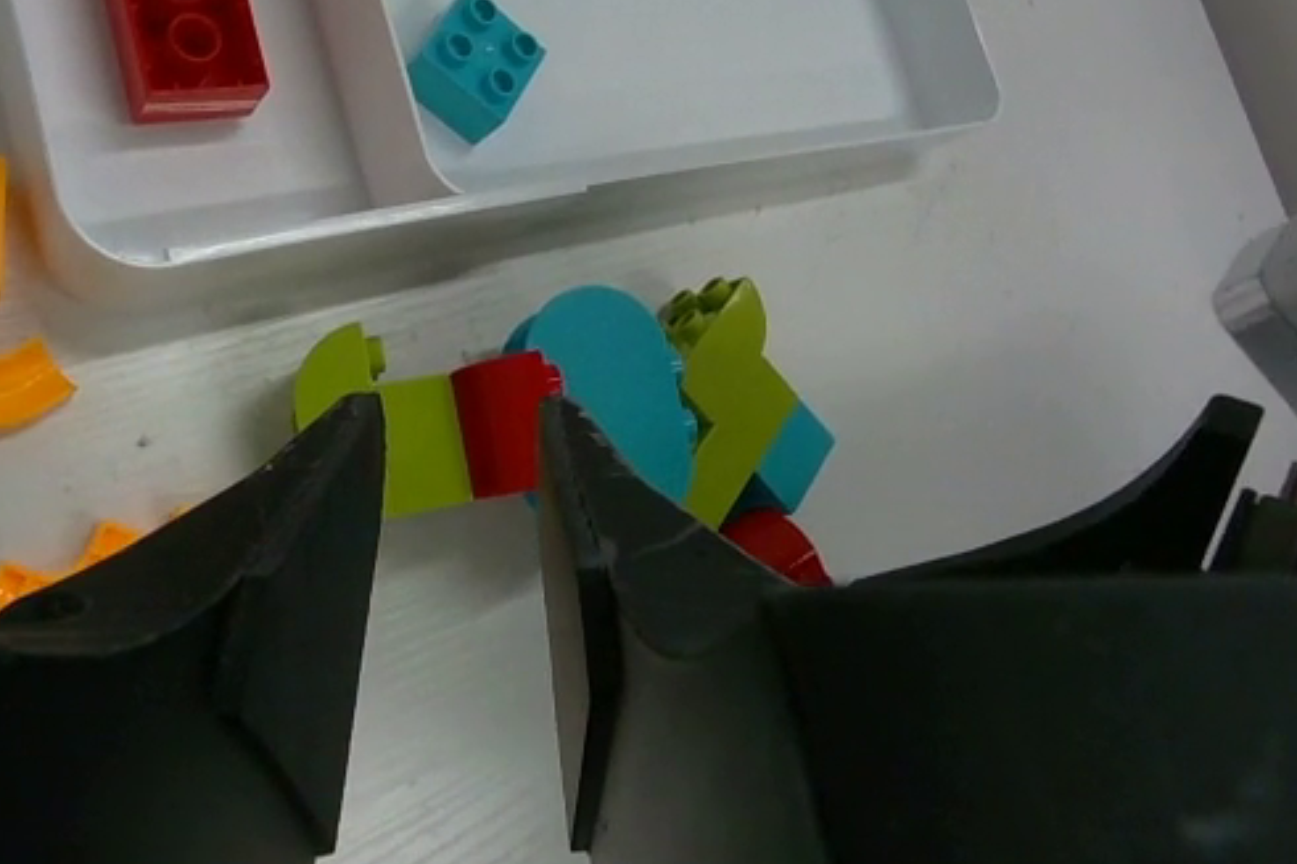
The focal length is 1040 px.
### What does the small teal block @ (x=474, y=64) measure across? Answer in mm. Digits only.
31

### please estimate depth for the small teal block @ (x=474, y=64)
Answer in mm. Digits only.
298

